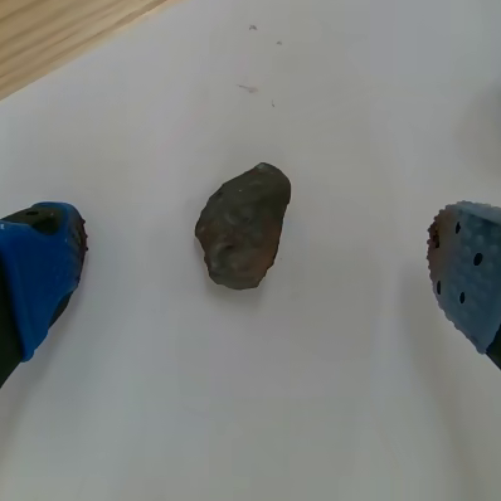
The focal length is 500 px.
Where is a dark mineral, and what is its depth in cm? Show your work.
Location: (241, 228)
Edges: (225, 285), (253, 168)
Size in the image = sqrt((253 - 225)**2 + (285 - 168)**2) = 120 px
True size ~ 2.8 cm
Depth = focal length * true size / size in the image = 500 * 2.8 / 120 = 11.7 cm
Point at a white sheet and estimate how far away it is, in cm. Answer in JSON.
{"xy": [349, 76], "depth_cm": 13.8}
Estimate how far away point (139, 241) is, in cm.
12.1
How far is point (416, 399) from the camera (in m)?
0.12
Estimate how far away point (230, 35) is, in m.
0.14
